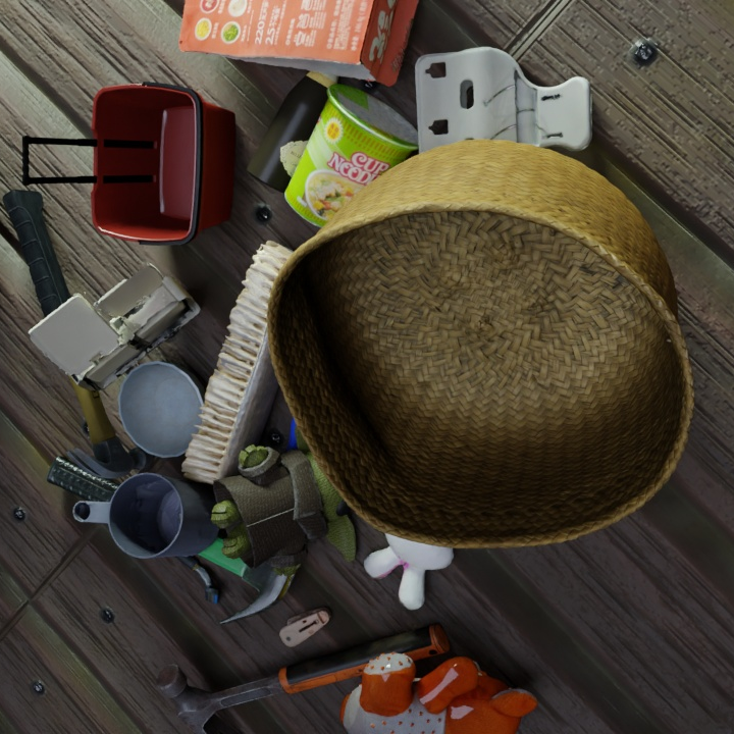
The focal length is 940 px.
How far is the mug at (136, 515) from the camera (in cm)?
97.4
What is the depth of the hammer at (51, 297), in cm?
102.0
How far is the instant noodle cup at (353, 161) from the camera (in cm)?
85.6
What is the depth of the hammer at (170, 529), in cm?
104.1
